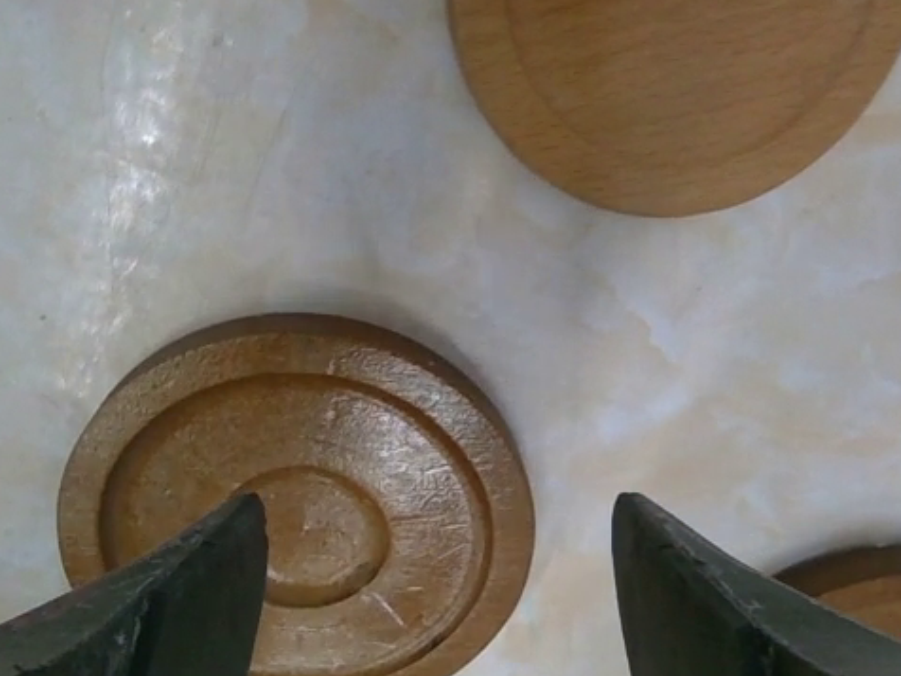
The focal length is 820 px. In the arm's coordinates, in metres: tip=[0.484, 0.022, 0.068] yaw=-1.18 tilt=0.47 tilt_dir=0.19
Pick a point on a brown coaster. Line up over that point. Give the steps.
Brown coaster: at (296, 408)
Where the gripper would land: (424, 419)
Error right in the image: about -0.028 m
Error up in the image: about 0.003 m
Image right, in the arm's axes = (cos(yaw), sin(yaw)) = (cos(-1.18), sin(-1.18)) = (0.381, -0.925)
Image up, in the arm's axes = (-sin(yaw), cos(yaw)) = (0.925, 0.381)
Move = error right * image right + error up * image up = -0.028 * (0.381, -0.925) + 0.003 * (0.925, 0.381) = (-0.008, 0.027) m
New position = tip + move = (0.484, 0.022) + (-0.008, 0.027) = (0.476, 0.049) m
Length of the move = sqrt((-0.008)^2 + 0.027^2) = 0.028 m
Lined up already (within 0.02 m)? 0.028 >= 0.02, so no
